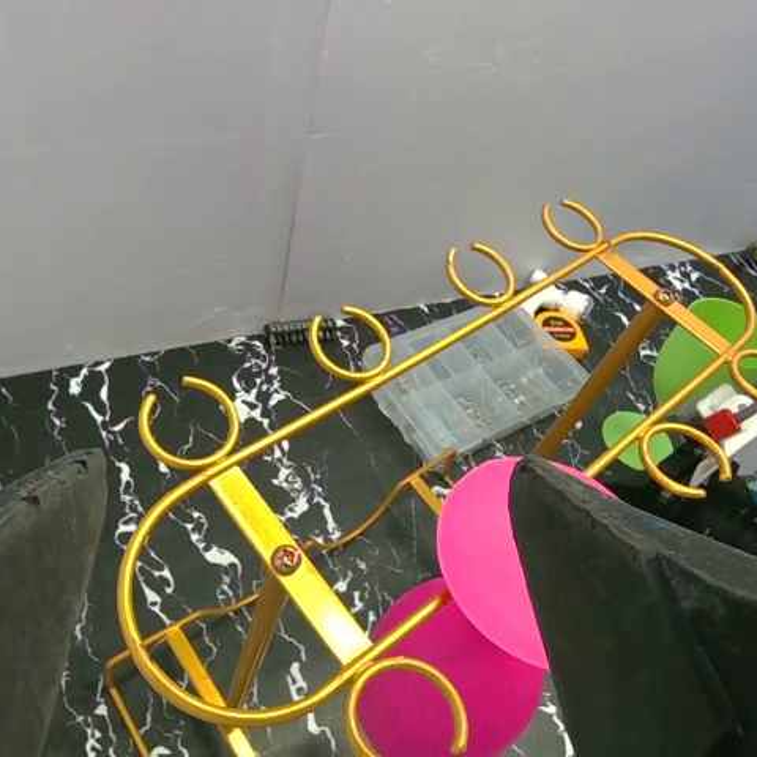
Estimate the left/right move needed to align the gripper with the gold rack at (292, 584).
Answer: Left: 0.2 inches.
distance left right from fingers to the pink bowl at (497, 682)?
Answer: Right: 2.9 inches.
